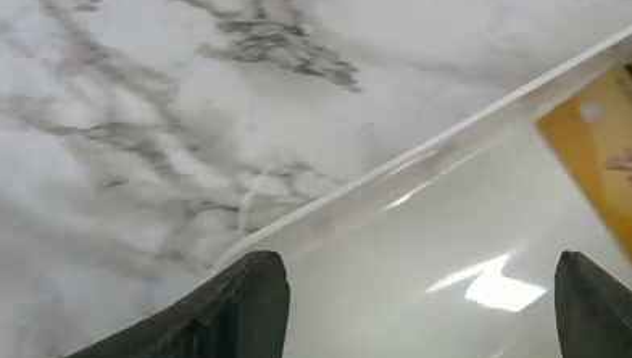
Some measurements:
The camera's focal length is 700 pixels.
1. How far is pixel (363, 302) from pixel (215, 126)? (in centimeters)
The distance is about 10 cm.
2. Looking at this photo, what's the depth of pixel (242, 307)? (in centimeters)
12 cm.
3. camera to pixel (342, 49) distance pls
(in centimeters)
Estimated at 33 cm.
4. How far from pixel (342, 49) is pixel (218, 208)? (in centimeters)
About 9 cm apart.
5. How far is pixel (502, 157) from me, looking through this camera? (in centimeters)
Pixel (502, 157) sits about 32 cm away.
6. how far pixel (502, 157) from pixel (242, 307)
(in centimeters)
I get 22 cm.
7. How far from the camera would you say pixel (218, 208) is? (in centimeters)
Roughly 32 cm.
